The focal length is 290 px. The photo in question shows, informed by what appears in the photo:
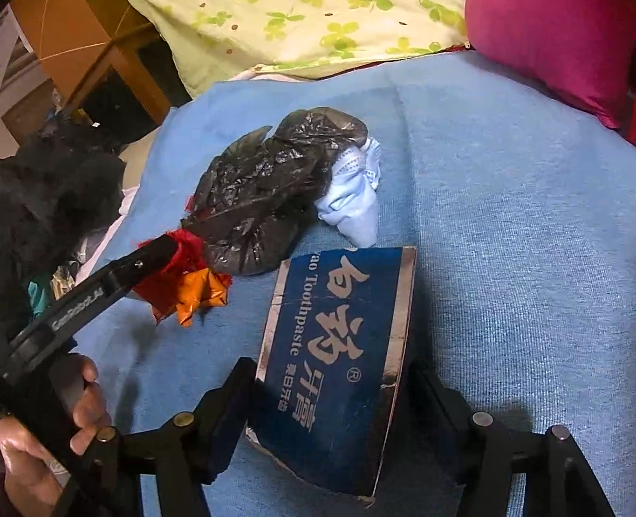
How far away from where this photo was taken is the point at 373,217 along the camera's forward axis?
15.9cm

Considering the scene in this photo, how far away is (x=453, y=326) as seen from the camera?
0.116 metres

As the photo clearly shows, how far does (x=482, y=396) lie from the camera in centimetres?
9.2

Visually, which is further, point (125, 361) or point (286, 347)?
point (125, 361)

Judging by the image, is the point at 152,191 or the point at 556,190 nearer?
the point at 556,190

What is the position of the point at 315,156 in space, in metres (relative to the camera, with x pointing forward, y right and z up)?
(0.141, -0.002, 0.053)

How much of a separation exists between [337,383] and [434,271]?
81mm

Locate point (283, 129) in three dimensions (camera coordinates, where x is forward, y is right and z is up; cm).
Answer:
(15.6, -2.1, 7.6)

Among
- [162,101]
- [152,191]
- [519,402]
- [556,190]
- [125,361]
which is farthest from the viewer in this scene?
[162,101]

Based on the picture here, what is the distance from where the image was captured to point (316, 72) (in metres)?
0.530

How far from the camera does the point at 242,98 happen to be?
47.4cm

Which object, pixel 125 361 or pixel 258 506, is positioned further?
pixel 125 361

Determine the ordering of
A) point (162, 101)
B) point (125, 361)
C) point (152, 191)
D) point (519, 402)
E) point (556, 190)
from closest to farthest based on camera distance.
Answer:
point (519, 402), point (556, 190), point (125, 361), point (152, 191), point (162, 101)

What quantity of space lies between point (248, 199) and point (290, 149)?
0.035 metres

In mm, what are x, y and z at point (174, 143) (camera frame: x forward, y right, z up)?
(500, -292, 239)

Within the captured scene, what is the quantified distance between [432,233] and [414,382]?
0.088 metres

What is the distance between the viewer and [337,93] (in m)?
0.393

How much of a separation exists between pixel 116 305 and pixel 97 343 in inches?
2.09

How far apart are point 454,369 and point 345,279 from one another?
0.061 meters

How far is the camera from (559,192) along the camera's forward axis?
13.1 cm

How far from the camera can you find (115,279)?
0.127 metres

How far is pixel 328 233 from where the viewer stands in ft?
0.610

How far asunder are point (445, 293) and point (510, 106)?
0.742ft
